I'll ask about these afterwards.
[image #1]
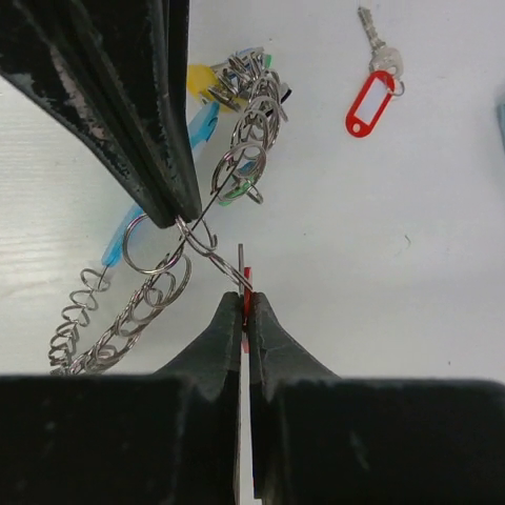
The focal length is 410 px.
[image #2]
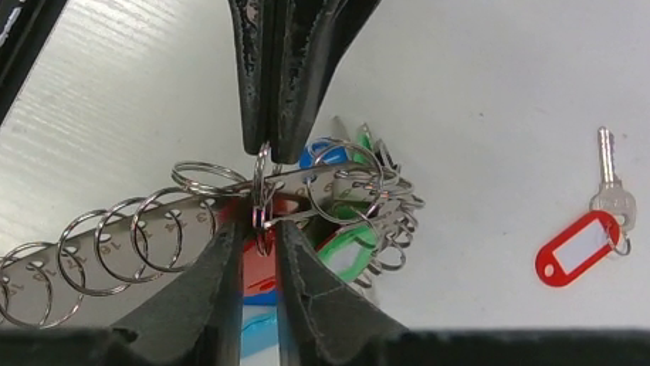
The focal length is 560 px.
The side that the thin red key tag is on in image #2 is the right.
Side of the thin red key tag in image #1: right.
